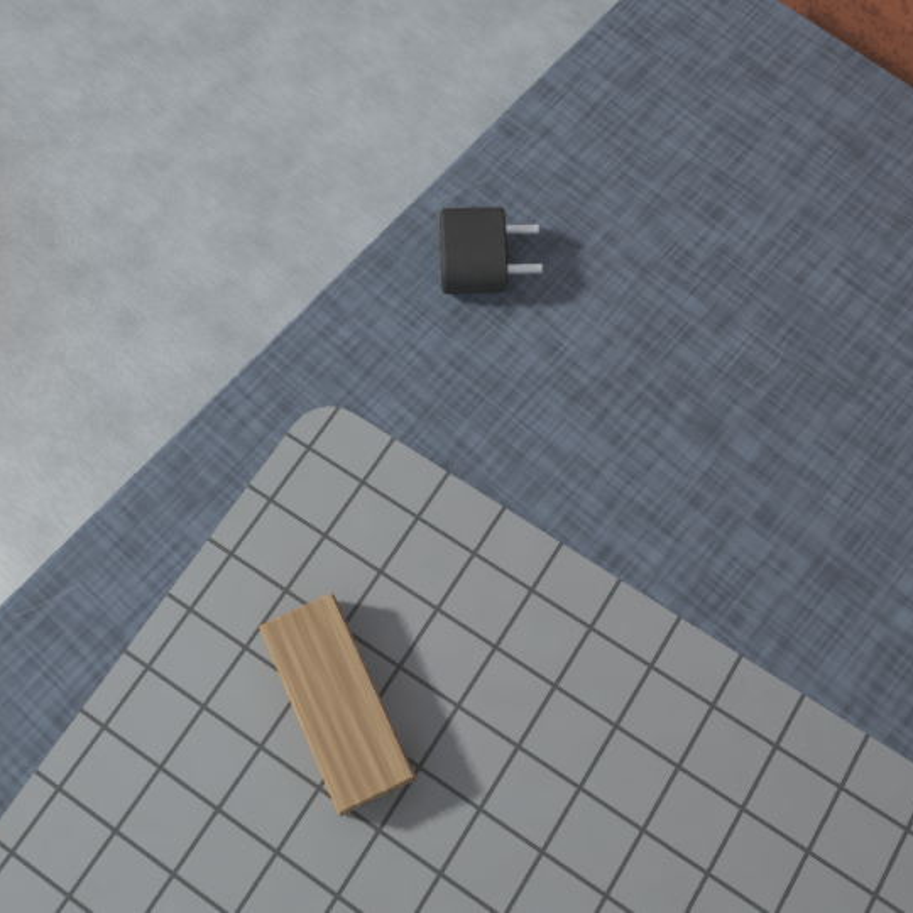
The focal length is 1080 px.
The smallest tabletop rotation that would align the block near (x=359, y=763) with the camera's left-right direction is 64°.
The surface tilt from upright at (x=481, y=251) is 89°.
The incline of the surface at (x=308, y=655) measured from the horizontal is 0°.
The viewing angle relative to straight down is 19°.
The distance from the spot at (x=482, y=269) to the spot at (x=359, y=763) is 8.0 inches.
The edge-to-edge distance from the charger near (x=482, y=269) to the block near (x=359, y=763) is 5.4 inches.
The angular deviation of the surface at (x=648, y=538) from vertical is 90°.
